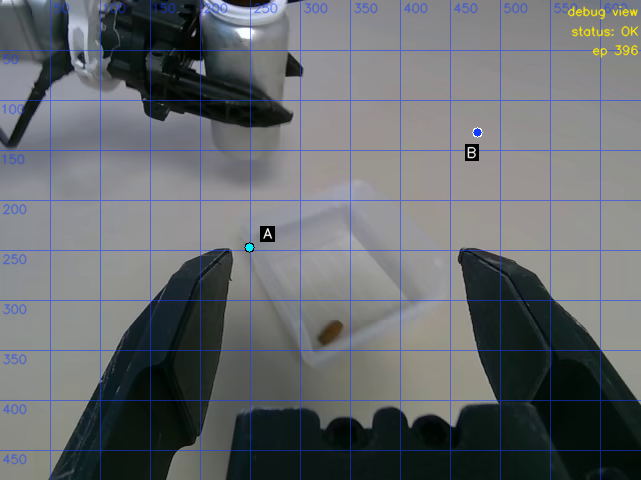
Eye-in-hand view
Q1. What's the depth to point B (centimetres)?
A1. 42.1

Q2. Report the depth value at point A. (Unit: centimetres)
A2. 29.3

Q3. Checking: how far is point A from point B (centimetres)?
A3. 28.3

